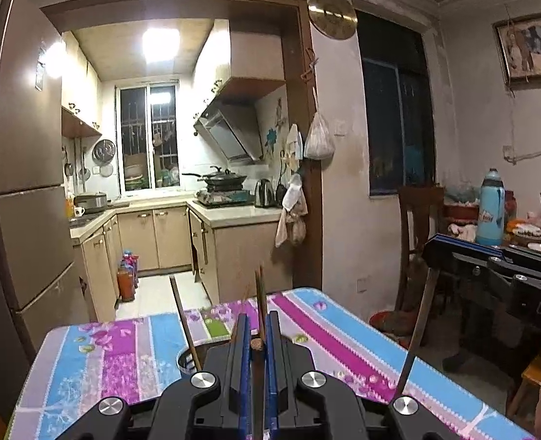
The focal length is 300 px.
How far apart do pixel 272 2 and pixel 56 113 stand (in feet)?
4.19

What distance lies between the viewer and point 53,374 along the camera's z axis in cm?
43.0

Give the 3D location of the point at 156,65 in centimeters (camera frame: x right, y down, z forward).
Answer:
(-121.7, -171.6, 282.2)

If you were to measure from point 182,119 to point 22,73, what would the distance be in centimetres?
291.2

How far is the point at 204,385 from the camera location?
73mm

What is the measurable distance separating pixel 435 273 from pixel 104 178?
3605 millimetres

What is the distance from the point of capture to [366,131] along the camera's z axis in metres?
1.74

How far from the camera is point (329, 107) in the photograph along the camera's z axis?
161.2 centimetres

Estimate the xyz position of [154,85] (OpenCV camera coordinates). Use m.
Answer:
(-1.404, -1.688, 3.253)

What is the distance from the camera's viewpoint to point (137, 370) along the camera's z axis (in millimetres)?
488

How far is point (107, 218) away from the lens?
2.40 meters

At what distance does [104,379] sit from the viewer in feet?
1.47

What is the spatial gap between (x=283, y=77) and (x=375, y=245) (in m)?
1.24

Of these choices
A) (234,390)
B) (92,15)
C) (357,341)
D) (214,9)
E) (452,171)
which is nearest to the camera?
(234,390)

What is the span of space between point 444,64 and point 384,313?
6.738 ft

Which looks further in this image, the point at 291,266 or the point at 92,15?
the point at 291,266

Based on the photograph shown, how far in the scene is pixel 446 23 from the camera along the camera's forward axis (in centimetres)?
181.4

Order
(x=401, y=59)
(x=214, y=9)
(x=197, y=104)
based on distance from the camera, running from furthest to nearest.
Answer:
(x=197, y=104) → (x=401, y=59) → (x=214, y=9)

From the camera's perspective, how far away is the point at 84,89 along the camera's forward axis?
2.15m

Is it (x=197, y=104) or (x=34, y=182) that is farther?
(x=197, y=104)

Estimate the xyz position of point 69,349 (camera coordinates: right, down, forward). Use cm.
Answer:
(-45.7, 28.8, 52.6)

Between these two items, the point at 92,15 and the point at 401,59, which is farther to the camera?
the point at 401,59

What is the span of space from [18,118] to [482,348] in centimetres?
240.6
